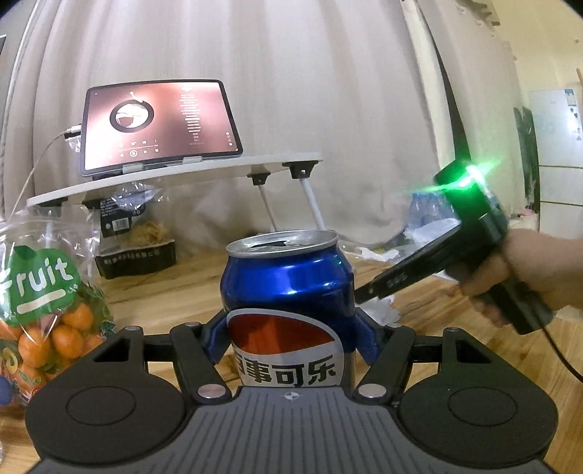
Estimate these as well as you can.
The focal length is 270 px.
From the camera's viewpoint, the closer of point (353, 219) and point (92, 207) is point (92, 207).
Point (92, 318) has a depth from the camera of 0.240 m.
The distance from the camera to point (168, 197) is 0.664 m.
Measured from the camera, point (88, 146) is 0.279 m away.
